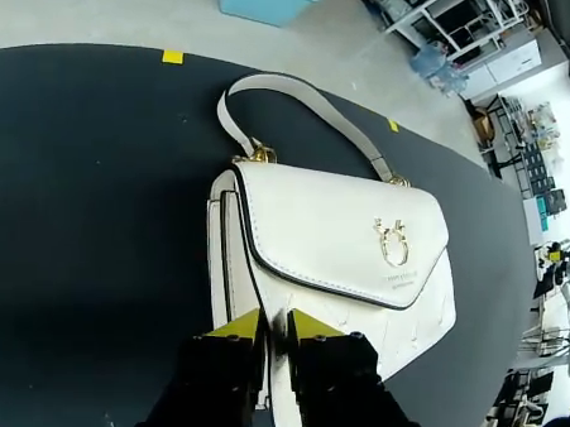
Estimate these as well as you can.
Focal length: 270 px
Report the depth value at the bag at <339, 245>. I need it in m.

The distance from the camera to the bag at <339, 245> is 0.136 m.

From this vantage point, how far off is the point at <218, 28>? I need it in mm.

The point at <218, 28> appears at a camera distance of 1173 mm.

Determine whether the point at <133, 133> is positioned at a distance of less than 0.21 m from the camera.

Yes

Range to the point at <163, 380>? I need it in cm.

Measured from the camera, the point at <163, 380> is 12.4 cm away.

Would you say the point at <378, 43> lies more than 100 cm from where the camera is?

Yes

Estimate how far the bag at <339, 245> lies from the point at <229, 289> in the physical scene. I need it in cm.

The actual distance between the point at <229, 289> and the bag at <339, 245> is close to 6.0 cm.

